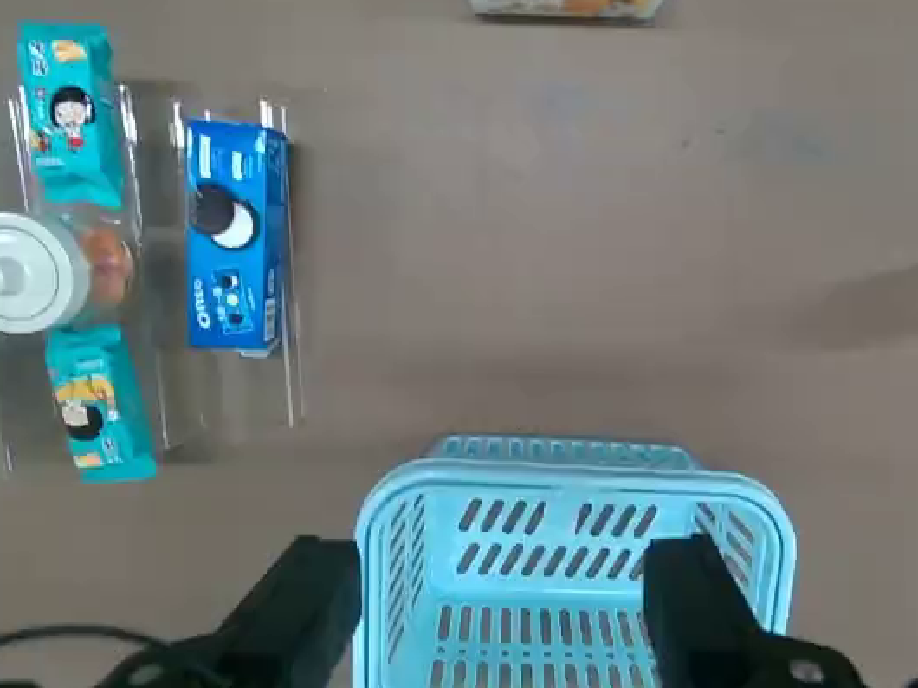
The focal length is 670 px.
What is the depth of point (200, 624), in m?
0.67
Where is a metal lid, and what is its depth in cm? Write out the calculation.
Pixel: (30, 274)
Edges: (40, 217), (40, 331)
Apparent size = 331 − 217 = 114 px
Actual size ≈ 7.5 cm
Depth = focal length × actual size ÷ apparent size = 670 × 7.5 ÷ 114 = 44.1 cm
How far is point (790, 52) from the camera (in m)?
0.60
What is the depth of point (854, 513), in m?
0.69
